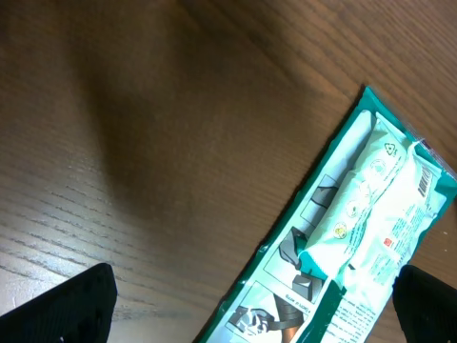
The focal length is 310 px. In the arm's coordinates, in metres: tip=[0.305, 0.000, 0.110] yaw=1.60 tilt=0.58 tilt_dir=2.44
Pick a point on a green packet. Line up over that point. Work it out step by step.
Green packet: pixel (309, 293)
Spot straight below the gripper: (178, 216)
Offset right in the image ≈ 0.094 m
Offset up in the image ≈ -0.061 m
Image right, in the arm's axes = (cos(yaw), sin(yaw)) = (cos(1.60), sin(1.60)) = (-0.029, 1.000)
Image up, in the arm's axes = (-sin(yaw), cos(yaw)) = (-1.000, -0.029)
Move = offset right * image right + offset up * image up = 0.094 * (-0.029, 1.000) + (-0.061) * (-1.000, -0.029) = (0.058, 0.096) m
Target = tip + move = (0.305, 0.000) + (0.058, 0.096) = (0.363, 0.096) m
Length of the move = sqrt(0.058^2 + 0.096^2) = 0.112 m
Lined up to begin with (within 0.02 m)? 0.112 >= 0.02, so no
